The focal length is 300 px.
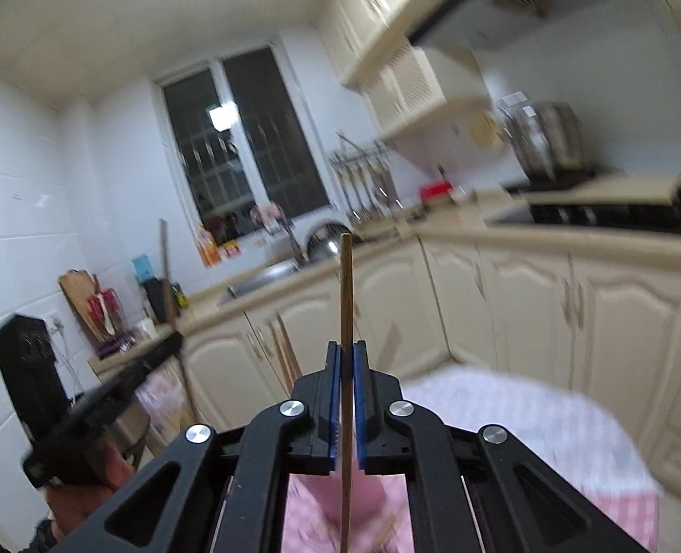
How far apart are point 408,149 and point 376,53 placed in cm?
73.3

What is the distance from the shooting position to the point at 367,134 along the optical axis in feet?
5.90

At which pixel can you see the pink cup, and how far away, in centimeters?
(369, 498), 27.5 centimeters

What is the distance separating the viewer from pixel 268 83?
165.8 cm

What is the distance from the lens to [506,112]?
82.4 cm

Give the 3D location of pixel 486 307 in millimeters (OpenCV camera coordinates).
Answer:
(570, 123, 1075)

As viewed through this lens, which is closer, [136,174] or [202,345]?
[202,345]

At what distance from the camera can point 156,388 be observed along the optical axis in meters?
1.06

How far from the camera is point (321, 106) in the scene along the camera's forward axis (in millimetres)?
1701

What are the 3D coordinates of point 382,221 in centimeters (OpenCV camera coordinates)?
(25.4, -33.6, 181.5)

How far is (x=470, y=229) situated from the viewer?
1.03 m

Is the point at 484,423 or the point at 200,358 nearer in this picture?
the point at 484,423

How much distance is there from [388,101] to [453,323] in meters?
1.28

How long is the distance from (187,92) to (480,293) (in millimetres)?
2068

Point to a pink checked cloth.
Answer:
(603,506)

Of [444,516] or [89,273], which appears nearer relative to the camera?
[444,516]

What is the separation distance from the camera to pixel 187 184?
1.64m

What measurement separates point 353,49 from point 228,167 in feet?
3.40

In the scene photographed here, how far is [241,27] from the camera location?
1.39 meters
